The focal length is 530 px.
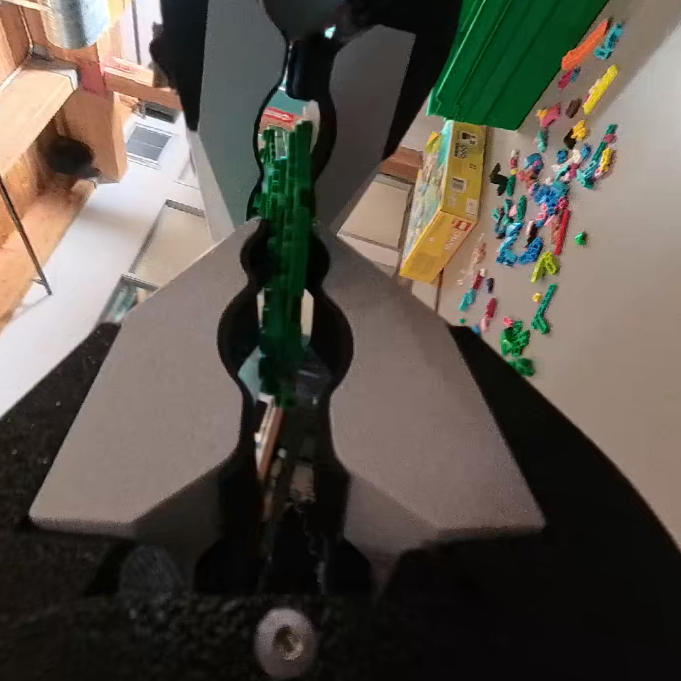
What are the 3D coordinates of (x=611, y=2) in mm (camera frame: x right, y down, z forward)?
(296, -380, 578)

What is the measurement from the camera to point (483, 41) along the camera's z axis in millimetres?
633

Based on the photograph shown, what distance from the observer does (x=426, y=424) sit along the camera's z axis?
0.265 ft

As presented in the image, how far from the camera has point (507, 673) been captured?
0.177ft

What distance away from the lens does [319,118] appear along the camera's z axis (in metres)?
0.175

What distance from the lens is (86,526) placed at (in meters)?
0.063

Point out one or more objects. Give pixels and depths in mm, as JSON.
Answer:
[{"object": "green plate", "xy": [285, 192], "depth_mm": 124}, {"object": "table", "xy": [672, 328], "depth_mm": 369}]

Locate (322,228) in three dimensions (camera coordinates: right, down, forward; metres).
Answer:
(-0.005, -0.028, 0.122)

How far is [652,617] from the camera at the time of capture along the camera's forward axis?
0.209 ft

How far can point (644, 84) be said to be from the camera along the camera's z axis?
1.550ft

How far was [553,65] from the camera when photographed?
0.658 metres

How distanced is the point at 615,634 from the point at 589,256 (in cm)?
47.9
